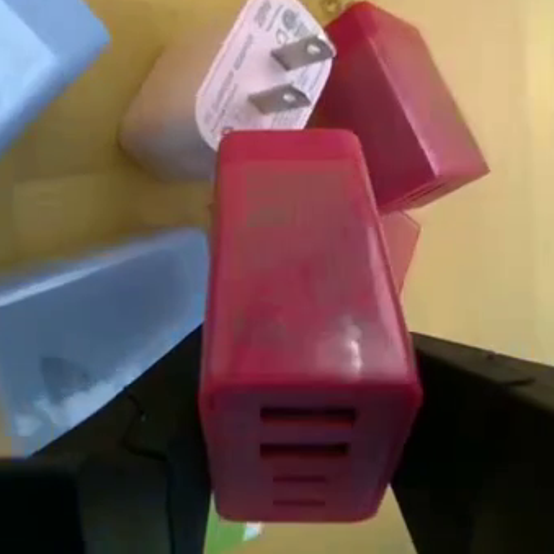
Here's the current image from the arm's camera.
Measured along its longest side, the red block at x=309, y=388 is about 6.5 cm.
